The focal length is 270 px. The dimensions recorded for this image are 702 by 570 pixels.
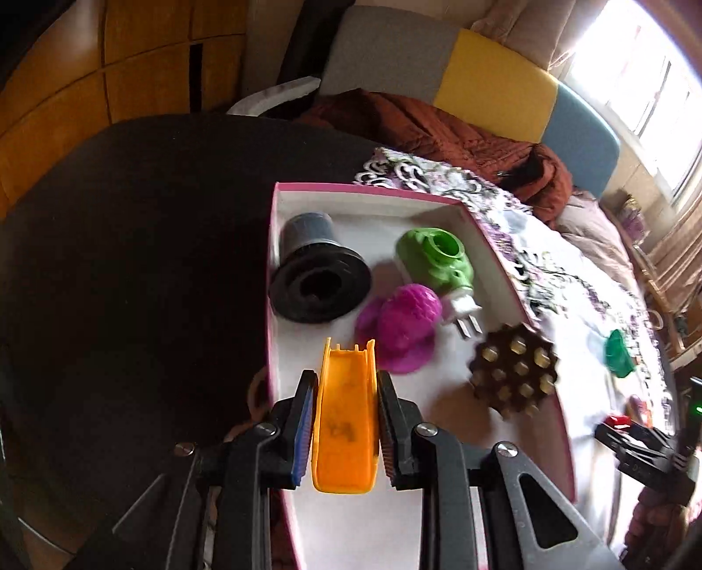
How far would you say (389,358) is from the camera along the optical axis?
0.167 meters

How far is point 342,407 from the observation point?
94mm

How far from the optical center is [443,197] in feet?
0.832

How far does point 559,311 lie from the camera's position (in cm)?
23.8

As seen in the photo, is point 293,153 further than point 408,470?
Yes

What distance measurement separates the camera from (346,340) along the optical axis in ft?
0.558

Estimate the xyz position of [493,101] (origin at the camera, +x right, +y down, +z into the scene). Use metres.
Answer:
(0.454, -0.599, 0.629)

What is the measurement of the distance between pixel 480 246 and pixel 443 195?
10.8cm

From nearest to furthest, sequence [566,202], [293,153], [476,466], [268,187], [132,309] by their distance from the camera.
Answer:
[476,466], [132,309], [268,187], [293,153], [566,202]

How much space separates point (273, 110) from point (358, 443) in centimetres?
73.4

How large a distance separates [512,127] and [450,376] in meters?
0.895

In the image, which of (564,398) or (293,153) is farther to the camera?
(293,153)

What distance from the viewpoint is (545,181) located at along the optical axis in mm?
518

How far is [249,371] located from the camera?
148 mm

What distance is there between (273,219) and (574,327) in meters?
0.344

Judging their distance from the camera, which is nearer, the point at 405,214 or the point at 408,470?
the point at 408,470

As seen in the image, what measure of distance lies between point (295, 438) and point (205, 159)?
34.1 cm

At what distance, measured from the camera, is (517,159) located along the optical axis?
0.554 m

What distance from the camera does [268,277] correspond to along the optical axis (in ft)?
0.507

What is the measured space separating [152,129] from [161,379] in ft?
1.560

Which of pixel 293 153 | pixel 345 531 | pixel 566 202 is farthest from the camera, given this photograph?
pixel 566 202

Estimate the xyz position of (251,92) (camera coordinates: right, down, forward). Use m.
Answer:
(-0.478, -0.964, 1.019)

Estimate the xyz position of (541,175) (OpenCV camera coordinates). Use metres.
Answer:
(0.473, -0.284, 0.512)
